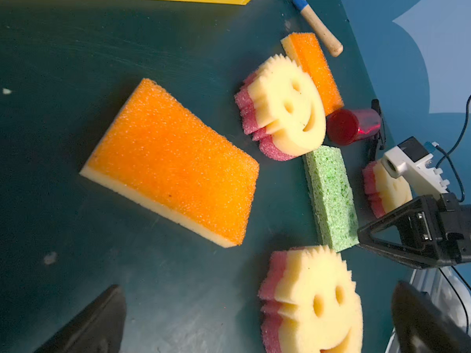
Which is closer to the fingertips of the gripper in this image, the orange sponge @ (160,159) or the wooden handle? orange sponge
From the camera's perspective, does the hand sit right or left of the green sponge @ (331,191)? left
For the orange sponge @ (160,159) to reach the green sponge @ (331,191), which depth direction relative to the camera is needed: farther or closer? farther
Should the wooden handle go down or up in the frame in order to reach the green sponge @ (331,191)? down
